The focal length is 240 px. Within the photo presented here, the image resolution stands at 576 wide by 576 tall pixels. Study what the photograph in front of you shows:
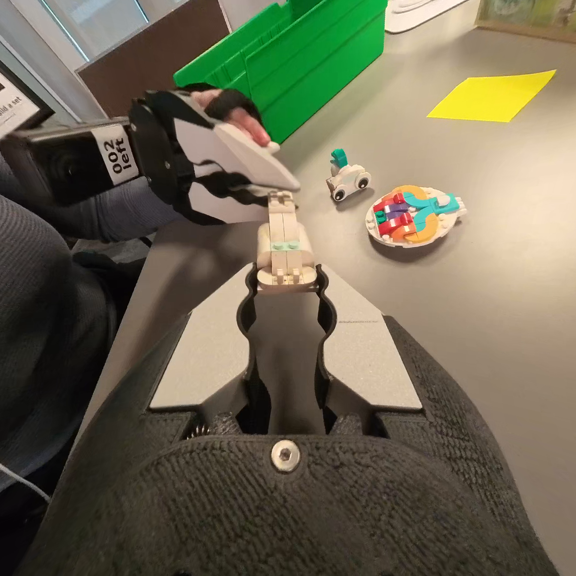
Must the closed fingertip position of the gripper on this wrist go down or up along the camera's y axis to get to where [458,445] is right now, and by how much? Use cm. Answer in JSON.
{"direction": "down", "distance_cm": 4.9}

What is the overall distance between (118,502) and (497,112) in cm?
36.1

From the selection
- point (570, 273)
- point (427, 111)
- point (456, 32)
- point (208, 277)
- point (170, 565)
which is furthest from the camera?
point (456, 32)

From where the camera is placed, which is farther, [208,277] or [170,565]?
[208,277]

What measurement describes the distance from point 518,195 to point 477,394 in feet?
0.49

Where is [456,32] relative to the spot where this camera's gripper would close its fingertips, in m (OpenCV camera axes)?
(0.244, -0.356, 0.197)

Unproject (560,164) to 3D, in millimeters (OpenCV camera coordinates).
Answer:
(201, -91, 178)

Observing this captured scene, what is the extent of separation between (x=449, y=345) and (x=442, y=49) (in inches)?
17.00

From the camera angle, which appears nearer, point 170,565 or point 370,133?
point 170,565

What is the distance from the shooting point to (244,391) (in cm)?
7.2

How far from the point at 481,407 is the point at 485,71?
0.36 m

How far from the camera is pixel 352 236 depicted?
8.30 inches

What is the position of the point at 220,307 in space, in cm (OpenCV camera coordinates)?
(-2.8, 0.8, 9.9)

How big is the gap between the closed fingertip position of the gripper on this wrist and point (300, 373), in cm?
7.2

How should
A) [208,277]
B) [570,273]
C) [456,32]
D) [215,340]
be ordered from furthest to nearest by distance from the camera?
[456,32], [208,277], [570,273], [215,340]

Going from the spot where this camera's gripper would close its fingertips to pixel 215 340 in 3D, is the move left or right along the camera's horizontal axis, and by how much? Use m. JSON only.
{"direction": "left", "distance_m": 0.025}

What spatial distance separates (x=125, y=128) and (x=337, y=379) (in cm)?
24.9

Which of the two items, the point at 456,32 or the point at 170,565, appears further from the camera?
the point at 456,32

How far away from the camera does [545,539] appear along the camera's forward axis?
0.305ft

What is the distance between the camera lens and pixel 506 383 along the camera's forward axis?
122 mm

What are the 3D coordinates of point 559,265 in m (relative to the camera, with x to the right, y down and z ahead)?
(0.160, -0.013, 0.142)

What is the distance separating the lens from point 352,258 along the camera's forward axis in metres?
0.20

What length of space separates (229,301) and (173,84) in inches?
121.87

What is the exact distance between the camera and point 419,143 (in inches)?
9.67

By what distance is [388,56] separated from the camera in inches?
15.22

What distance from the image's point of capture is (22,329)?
0.772ft

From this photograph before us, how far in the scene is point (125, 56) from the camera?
7.056ft
